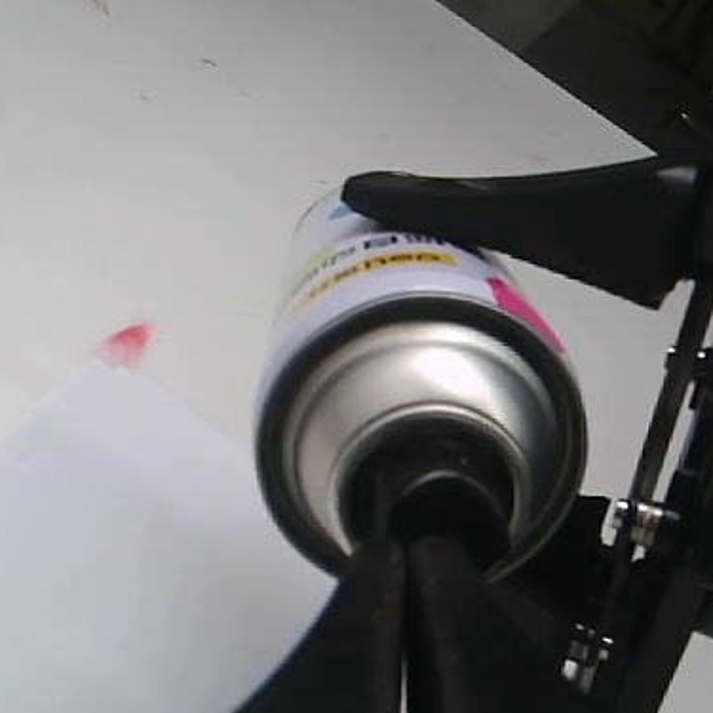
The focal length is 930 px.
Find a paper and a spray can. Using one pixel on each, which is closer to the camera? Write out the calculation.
Paper: at (103, 590), depth ≈ 30.8 cm
Spray can: at (415, 366), depth ≈ 15.6 cm
Compare the depths: 15.6 < 30.8
Closer: spray can
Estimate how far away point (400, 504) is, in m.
0.142
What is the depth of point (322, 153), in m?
0.531
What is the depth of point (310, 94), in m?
0.566
